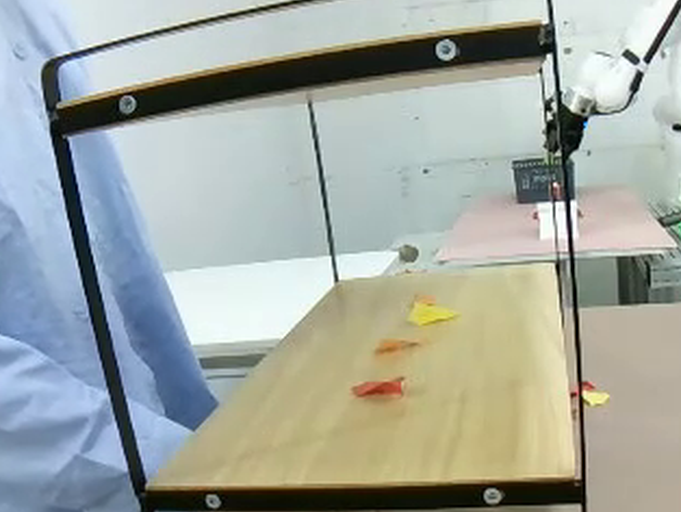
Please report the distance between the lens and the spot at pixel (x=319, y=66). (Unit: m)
~0.293 m.
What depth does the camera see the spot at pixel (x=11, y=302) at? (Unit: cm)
~51.3 cm.
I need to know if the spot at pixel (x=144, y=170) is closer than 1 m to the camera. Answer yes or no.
No.
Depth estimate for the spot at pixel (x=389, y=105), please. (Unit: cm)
~346.1 cm.
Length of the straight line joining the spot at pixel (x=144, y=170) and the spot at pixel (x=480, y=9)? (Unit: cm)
~174.4 cm.
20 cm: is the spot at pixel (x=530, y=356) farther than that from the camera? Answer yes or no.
Yes.
